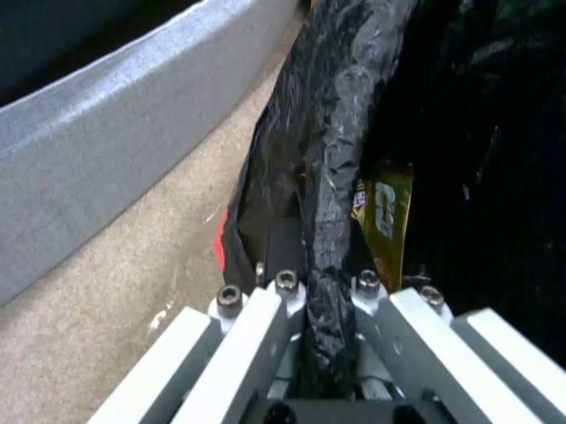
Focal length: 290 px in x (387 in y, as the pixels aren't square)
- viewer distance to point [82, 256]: 444 millimeters
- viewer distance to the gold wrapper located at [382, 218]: 210 millimeters
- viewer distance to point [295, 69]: 121 millimeters
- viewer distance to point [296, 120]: 116 millimeters
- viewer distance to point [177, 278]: 447 millimeters
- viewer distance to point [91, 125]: 361 millimeters
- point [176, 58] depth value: 414 millimeters
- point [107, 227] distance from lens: 470 millimeters
